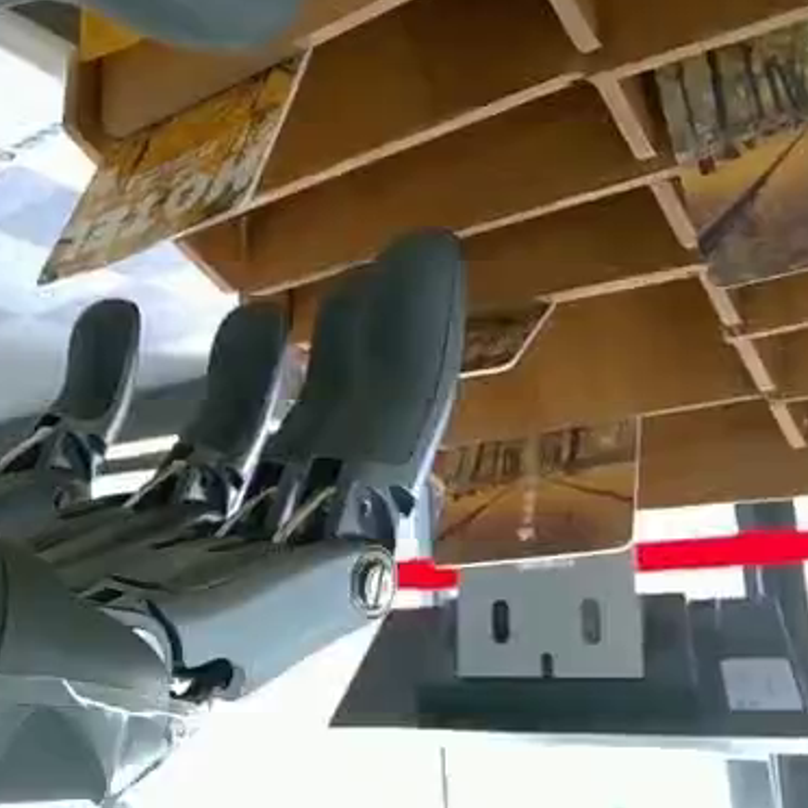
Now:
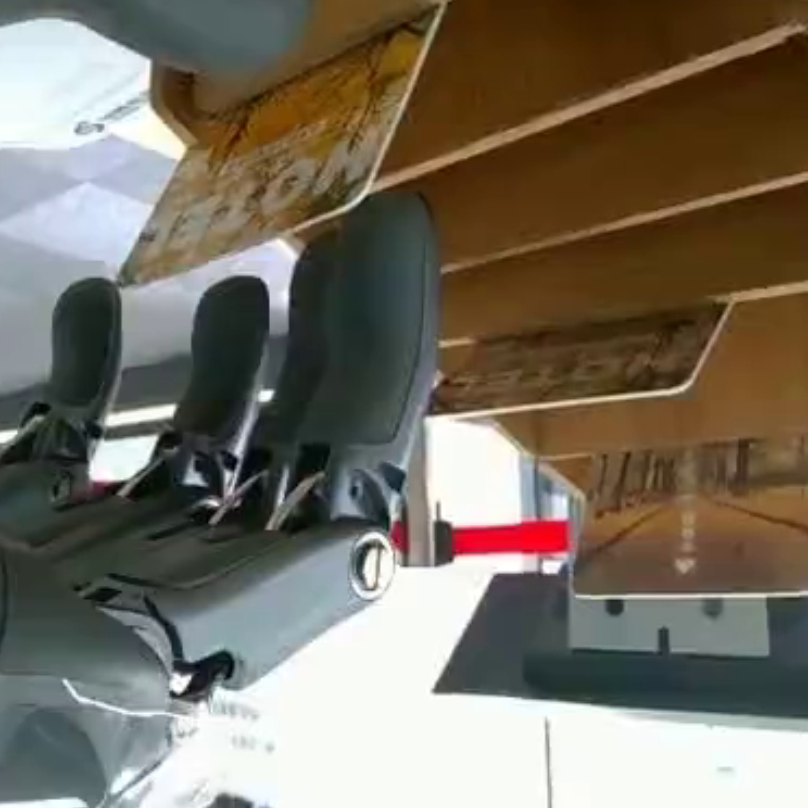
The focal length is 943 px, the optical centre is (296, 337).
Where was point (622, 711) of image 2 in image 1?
[509, 736]
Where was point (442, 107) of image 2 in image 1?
[307, 135]
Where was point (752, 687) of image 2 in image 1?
[628, 708]
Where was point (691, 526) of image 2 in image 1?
[531, 502]
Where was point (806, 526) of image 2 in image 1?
[623, 496]
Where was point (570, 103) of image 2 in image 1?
[411, 131]
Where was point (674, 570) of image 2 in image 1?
[516, 538]
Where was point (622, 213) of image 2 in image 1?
[459, 225]
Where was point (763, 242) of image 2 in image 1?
[575, 252]
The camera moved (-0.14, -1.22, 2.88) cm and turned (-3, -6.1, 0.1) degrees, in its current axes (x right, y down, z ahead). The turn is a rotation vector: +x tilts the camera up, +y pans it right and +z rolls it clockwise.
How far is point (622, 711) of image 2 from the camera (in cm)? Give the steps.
Match in image 1: (509, 736)
Lens distortion: small
Without the rotation = (509, 736) rotated by (3, 6.1, -0.1) degrees = (613, 689)
Shift in y = 689 - 711 = -22 px
Pixels from centre = 689 - 337 = 352 px
Depth = (focal length · move down - pixels from centre · move ahead) / shift = (943 · (-1.22) - 352 · 2.88) / (-22) = (-1150.46 - 1013.76) / (-22) = -2164.22 / (-22) = 98.4 cm
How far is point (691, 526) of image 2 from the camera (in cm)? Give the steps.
Match in image 1: (531, 502)
Lens distortion: small
Without the rotation = (531, 502) rotated by (3, 6.1, -0.1) degrees = (639, 456)
Shift in y = 456 - 526 = -70 px
Pixels from centre = 456 - 337 = 119 px
Depth = (focal length · move down - pixels from centre · move ahead) / shift = (943 · (-1.22) - 119 · 2.88) / (-70) = (-1150.46 - 342.72) / (-70) = -1493.18 / (-70) = 21.3 cm
